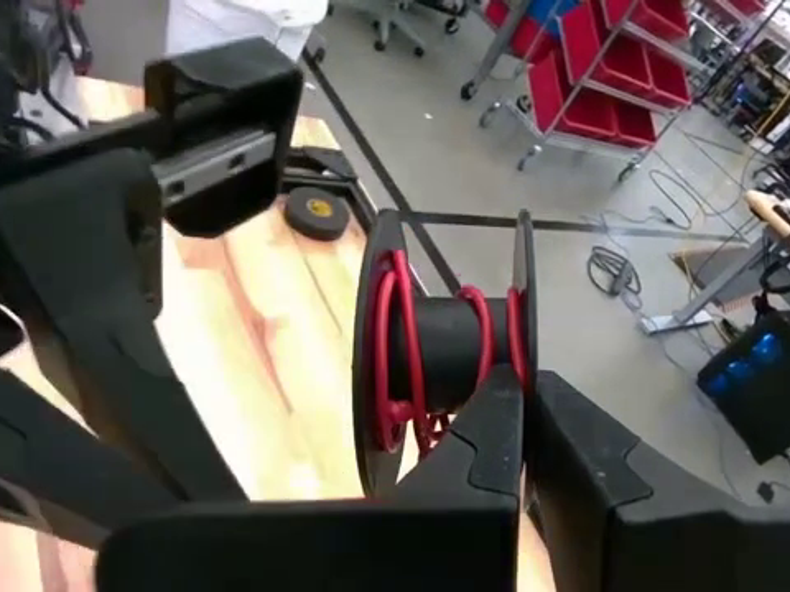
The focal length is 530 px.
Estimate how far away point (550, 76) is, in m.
3.034
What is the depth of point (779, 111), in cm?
517.5
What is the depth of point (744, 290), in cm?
261.0
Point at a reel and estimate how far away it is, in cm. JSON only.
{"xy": [432, 342], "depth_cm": 11.6}
